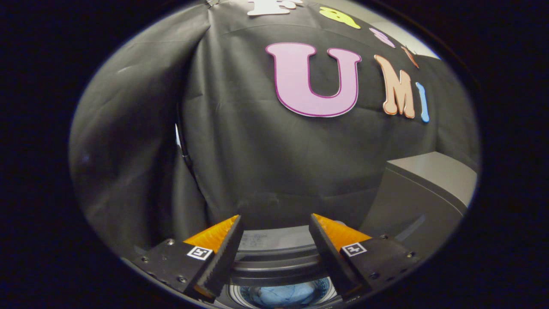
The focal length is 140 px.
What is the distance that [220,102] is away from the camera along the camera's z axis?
1.054 feet

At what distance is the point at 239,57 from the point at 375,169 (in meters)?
0.641

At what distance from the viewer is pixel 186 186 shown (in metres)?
0.325

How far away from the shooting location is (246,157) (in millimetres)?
384

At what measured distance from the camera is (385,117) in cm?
38.3

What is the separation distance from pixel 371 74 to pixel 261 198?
0.626 m

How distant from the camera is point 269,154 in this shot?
1.283ft

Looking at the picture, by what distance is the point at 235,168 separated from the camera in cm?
38.5

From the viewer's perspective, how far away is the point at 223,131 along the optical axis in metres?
0.347

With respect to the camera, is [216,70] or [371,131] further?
[371,131]

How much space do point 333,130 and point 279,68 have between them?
0.262m

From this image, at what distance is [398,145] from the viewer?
434 millimetres

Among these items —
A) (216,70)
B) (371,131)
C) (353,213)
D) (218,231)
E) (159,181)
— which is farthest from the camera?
(353,213)

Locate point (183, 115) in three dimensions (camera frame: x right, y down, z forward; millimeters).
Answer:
(-253, -137, 293)

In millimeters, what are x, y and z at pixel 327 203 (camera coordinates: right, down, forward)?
(182, 186, 476)

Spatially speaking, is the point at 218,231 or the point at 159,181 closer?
the point at 218,231

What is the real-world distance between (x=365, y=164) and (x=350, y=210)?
234mm

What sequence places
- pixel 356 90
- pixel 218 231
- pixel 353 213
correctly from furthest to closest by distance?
pixel 353 213
pixel 356 90
pixel 218 231

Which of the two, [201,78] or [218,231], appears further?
[201,78]

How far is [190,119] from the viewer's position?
301 millimetres

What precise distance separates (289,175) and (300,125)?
0.565 feet

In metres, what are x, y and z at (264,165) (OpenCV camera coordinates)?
(-0.039, 0.016, 0.400)

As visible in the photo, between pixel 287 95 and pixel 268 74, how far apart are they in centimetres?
8.7
